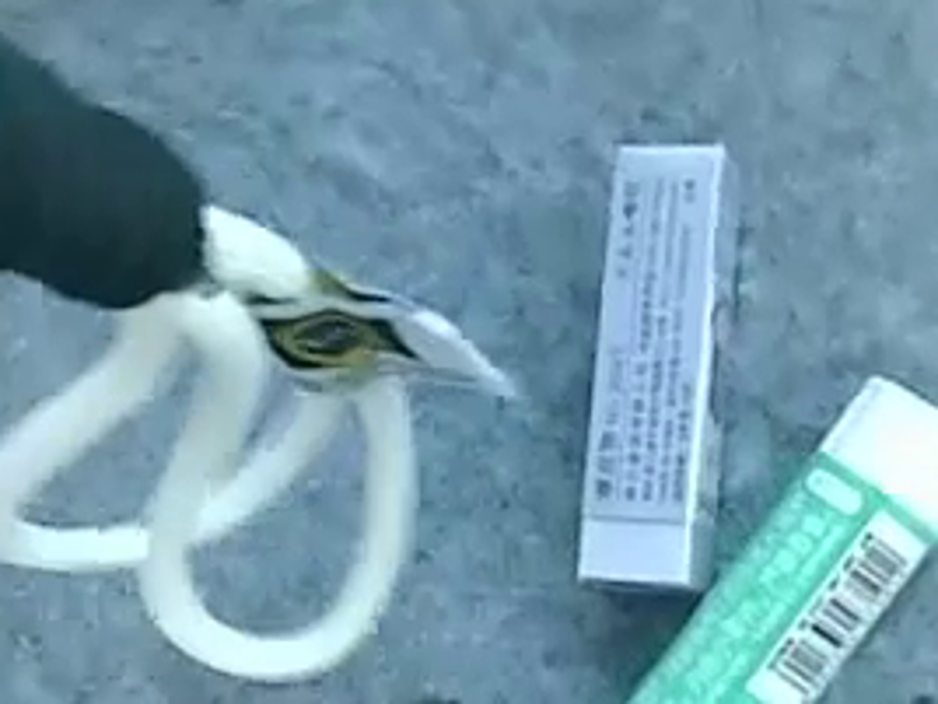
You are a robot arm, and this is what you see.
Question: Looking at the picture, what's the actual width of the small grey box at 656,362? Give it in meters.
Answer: Roughly 0.016 meters.

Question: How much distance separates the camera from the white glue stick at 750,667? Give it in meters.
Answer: Roughly 0.202 meters.

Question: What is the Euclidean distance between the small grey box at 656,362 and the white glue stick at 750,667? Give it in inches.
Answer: Roughly 1.7 inches.

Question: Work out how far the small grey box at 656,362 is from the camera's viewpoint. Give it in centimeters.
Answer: Roughly 21.2 centimeters.

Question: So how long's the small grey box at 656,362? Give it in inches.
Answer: Roughly 2.4 inches.

